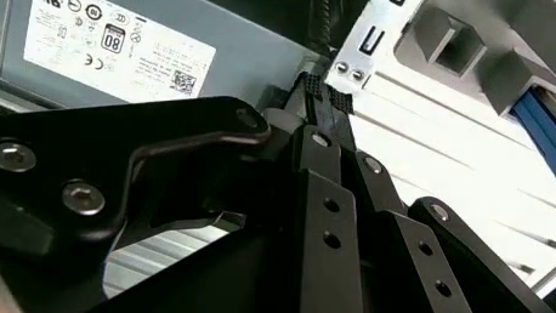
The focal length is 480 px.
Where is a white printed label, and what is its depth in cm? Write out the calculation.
Location: (88, 39)
Endpoints: (30, 14), (200, 86)
Span in the image = √((200 - 30)² + (86 - 14)²) = 185 px
Real span ≈ 7.7 cm
Distance from the camera = focal length × real span / span in the image = 480 × 7.7 / 185 = 20.0 cm
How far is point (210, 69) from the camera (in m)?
0.211
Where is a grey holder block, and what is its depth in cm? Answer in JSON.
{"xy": [452, 45], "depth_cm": 34.1}
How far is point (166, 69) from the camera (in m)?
0.212
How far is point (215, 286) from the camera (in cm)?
7.3
